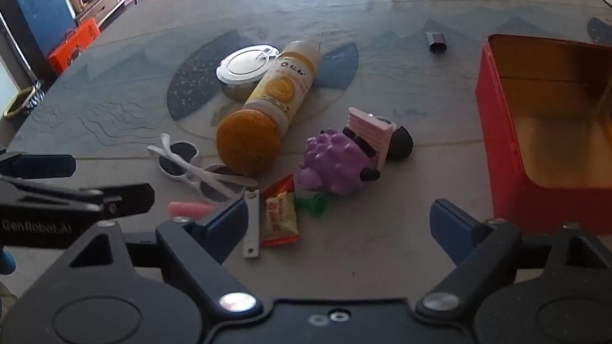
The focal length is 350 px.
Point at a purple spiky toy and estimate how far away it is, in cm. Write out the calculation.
Pixel: (336, 167)
Edge pixels: (304, 154), (376, 178)
Size in pixels = √((376 − 304)² + (178 − 154)²) = 76 px
Physical size ≈ 5.5 cm
Distance = focal length × physical size / size in pixels = 350 × 5.5 / 76 = 25.3 cm
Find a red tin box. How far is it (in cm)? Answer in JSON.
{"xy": [583, 142], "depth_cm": 27.1}
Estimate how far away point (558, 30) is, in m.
0.413
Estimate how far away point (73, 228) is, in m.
0.116
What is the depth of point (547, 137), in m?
0.279
